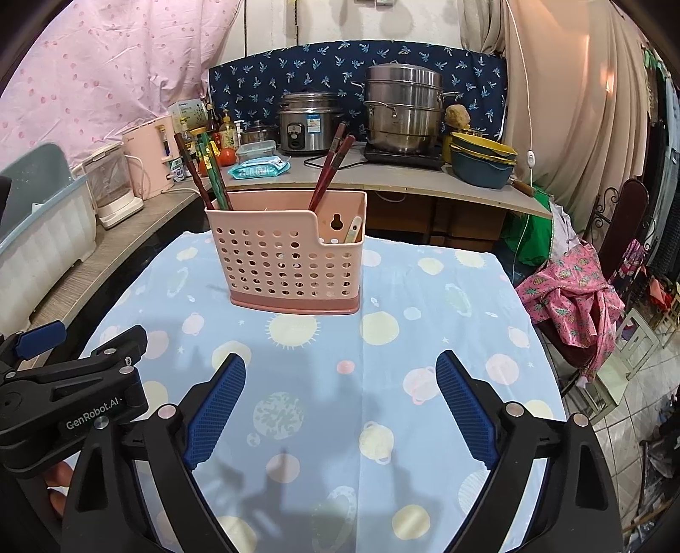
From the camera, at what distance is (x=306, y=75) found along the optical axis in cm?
91.2

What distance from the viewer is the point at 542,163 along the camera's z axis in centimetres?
85.7

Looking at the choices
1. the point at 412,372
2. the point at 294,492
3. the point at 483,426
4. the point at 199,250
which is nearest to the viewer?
the point at 483,426

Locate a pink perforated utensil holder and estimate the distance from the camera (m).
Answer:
(293, 260), 0.296 m

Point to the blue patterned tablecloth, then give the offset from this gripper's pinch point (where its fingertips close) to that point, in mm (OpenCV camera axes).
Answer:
(374,383), offset (34, 67, 137)

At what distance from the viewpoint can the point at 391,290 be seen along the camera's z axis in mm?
381

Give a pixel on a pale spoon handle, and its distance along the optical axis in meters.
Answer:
(353,230), 0.325 meters

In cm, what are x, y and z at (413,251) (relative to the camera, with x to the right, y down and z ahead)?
(12.9, -6.2, 46.2)

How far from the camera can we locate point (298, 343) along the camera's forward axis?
30.6 cm

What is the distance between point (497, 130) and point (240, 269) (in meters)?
1.157

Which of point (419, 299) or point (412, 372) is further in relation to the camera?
point (419, 299)

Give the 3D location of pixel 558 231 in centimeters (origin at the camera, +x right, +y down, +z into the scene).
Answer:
(81.9, -20.5, 73.2)

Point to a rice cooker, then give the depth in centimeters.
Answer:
[310, 123], 83.4 centimeters

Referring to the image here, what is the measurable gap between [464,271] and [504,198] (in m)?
0.448

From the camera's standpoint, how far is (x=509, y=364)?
27.4 cm

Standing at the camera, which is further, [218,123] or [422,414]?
[218,123]

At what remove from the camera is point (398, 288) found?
385 millimetres

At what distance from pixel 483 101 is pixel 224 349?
49.45 inches

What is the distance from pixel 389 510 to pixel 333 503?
0.049 metres

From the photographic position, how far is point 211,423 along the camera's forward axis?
0.236 ft

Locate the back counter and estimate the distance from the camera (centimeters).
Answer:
(383, 179), 71.0 centimeters

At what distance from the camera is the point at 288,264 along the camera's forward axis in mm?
301
